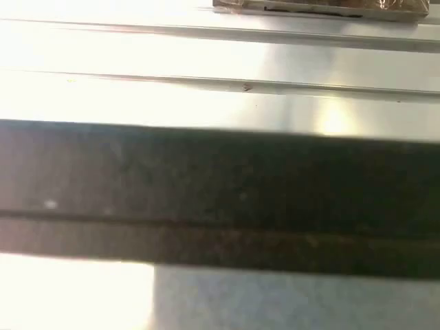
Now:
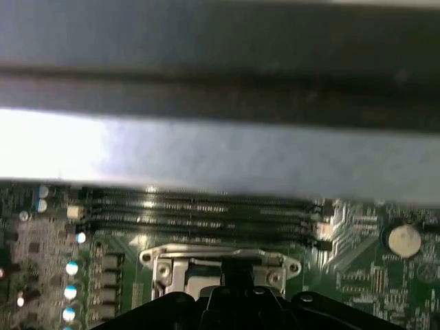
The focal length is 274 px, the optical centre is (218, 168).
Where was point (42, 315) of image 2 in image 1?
out of view
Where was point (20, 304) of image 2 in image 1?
out of view
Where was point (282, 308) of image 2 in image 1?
out of view
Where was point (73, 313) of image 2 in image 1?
out of view
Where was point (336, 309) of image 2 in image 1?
out of view
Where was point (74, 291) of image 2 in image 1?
out of view
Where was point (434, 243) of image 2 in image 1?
out of view
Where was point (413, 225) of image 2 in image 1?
out of view
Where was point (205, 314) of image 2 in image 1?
out of view
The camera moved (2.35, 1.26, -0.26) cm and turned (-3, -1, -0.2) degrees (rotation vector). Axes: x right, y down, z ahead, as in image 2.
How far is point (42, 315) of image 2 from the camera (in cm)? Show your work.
Match in image 1: out of view, so can't triangulate
Estimated depth ≈ 17.6 cm
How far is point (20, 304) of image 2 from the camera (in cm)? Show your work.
Match in image 1: out of view, so can't triangulate
Estimated depth ≈ 17.4 cm
